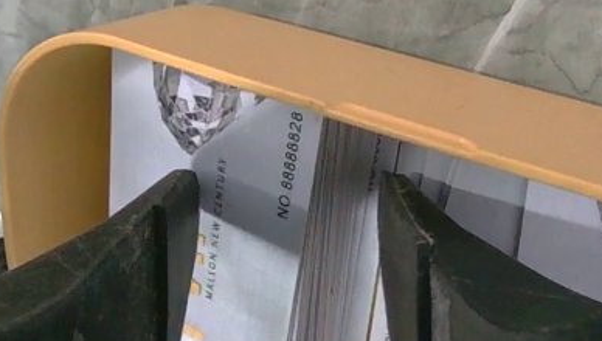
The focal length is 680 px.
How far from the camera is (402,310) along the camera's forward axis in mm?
97

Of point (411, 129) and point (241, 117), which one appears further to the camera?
point (241, 117)

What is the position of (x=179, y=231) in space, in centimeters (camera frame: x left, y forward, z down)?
(2.3, 12.8, 1.1)

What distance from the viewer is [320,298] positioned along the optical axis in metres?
0.158

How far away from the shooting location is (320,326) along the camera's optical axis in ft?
0.540

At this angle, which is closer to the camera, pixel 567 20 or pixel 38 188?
pixel 567 20

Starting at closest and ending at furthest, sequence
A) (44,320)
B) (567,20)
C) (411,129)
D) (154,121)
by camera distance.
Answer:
(44,320), (411,129), (567,20), (154,121)

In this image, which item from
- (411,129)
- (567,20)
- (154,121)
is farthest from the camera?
(154,121)

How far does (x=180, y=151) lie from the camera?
0.151m

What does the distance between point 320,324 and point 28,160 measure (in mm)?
80

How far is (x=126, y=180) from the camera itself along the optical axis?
163 millimetres

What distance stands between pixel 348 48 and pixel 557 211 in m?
0.052

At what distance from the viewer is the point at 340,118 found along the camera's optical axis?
4.25 inches

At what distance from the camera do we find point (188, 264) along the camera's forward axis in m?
0.138

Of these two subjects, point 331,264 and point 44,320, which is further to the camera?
point 331,264

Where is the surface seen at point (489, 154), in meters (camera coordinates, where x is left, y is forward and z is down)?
(-0.027, 0.097, -0.002)

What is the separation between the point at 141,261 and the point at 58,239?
3.20 inches

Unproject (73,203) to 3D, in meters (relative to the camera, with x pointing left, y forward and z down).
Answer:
(0.058, 0.174, 0.008)

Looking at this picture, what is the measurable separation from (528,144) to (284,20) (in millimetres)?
74

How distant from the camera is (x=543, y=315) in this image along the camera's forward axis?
0.241ft

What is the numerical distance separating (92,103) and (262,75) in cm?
6.4

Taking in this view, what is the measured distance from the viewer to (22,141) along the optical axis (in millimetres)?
157

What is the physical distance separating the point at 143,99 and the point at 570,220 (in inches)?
3.67
